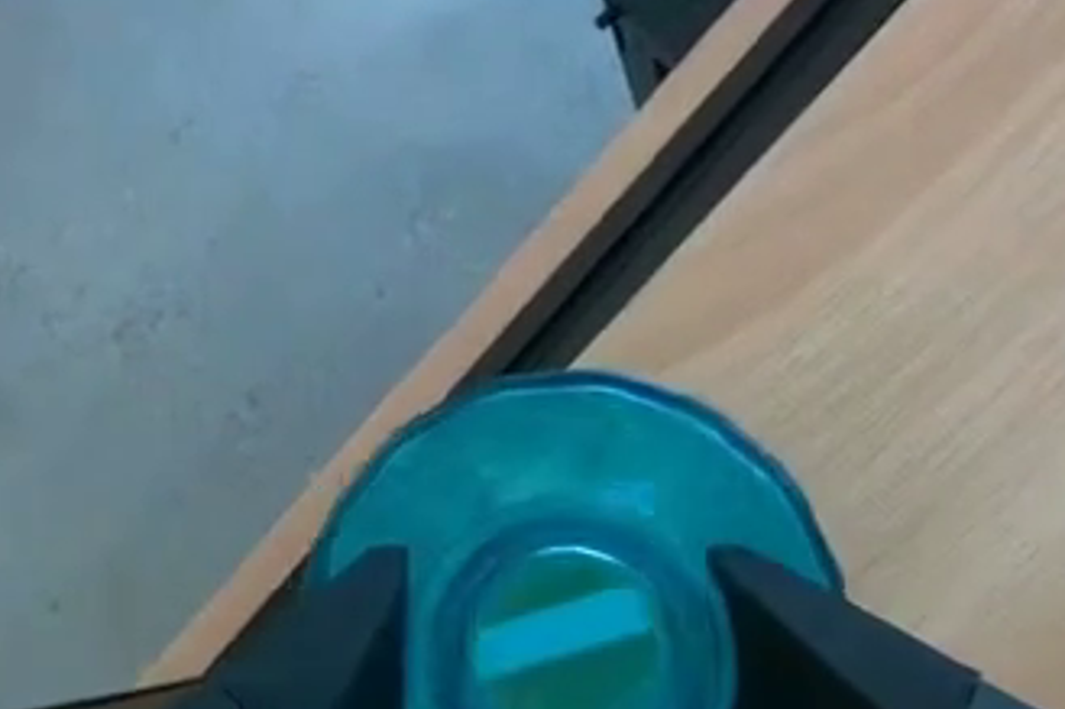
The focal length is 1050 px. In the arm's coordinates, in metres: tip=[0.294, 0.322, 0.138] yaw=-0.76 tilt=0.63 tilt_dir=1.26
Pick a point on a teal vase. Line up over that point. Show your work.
Teal vase: pixel (581, 658)
Where the gripper would land: (552, 590)
Offset right in the image ≈ 0.004 m
Offset up in the image ≈ -0.007 m
Image right, in the arm's axes = (cos(yaw), sin(yaw)) = (cos(-0.76), sin(-0.76)) = (0.725, -0.689)
Image up, in the arm's axes = (-sin(yaw), cos(yaw)) = (0.689, 0.725)
Move = offset right · image right + offset up · image up = 0.004 · (0.725, -0.689) + (-0.007) · (0.689, 0.725) = (-0.002, -0.008) m
Goal = tip + move = (0.294, 0.322) + (-0.002, -0.008) = (0.292, 0.314) m
Distance to move = √((-0.002)² + (-0.008)²) = 0.008 m
Lined up before moving (within 0.02 m)? 0.008 < 0.02, so yes
